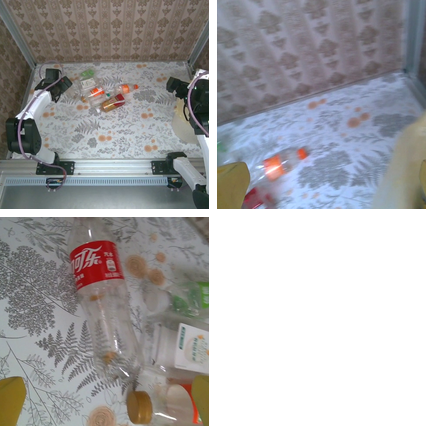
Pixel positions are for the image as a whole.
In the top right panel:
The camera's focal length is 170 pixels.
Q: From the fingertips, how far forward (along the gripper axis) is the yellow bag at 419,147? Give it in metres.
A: 0.060 m along the approach axis.
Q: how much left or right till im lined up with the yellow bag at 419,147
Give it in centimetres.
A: 8.3 cm to the right.
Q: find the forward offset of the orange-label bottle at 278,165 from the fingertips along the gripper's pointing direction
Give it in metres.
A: Something like 0.275 m.
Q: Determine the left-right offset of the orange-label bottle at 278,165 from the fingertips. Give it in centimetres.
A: Looks like 14.3 cm to the left.
